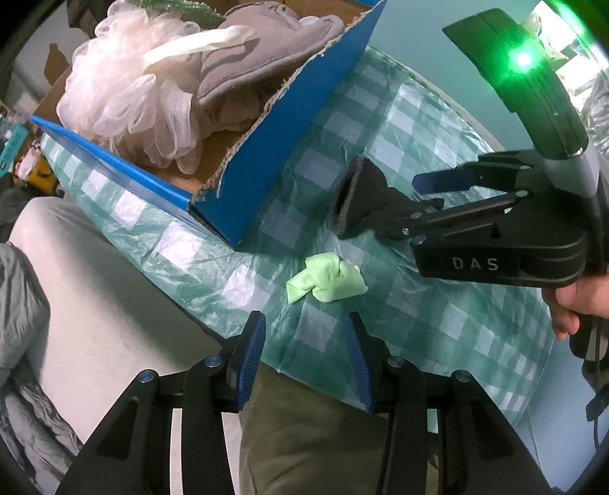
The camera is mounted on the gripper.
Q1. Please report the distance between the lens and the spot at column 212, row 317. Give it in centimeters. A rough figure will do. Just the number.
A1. 17

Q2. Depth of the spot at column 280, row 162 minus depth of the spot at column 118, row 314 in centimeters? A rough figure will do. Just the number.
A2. -24

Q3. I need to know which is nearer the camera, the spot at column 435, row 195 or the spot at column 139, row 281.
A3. spot at column 435, row 195

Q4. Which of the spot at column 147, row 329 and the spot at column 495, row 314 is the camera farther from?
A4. spot at column 147, row 329

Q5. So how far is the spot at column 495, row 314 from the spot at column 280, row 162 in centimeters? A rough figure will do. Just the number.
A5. 29

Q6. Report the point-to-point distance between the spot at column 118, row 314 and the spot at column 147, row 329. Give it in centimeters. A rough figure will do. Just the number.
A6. 8

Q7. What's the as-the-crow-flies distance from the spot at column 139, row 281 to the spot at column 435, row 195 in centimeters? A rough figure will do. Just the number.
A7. 68

